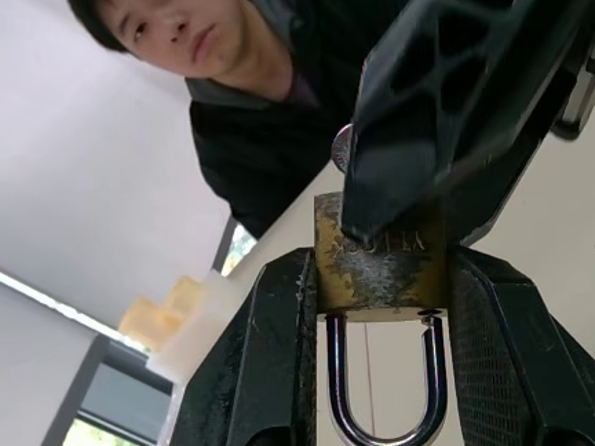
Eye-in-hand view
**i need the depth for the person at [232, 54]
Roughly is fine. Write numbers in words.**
seven hundred sixty-six millimetres

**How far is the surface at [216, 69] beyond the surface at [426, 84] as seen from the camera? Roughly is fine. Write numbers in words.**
six hundred ninety-five millimetres

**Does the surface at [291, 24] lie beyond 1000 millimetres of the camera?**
no

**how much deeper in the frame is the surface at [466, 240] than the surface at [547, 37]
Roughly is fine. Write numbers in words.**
twenty-nine millimetres

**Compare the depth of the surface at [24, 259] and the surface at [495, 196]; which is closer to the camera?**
the surface at [495, 196]

